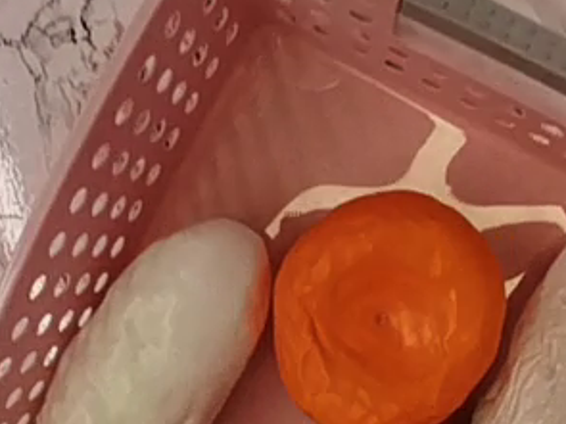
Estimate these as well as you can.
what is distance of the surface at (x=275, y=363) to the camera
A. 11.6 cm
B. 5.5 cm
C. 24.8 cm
C
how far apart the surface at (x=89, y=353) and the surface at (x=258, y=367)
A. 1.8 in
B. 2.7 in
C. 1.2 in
B
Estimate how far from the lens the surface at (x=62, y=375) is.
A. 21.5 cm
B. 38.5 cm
A
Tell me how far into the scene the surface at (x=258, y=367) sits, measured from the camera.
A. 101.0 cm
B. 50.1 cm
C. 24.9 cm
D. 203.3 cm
C
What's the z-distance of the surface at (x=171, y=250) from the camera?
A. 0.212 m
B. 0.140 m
A
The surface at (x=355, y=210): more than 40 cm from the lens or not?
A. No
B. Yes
A
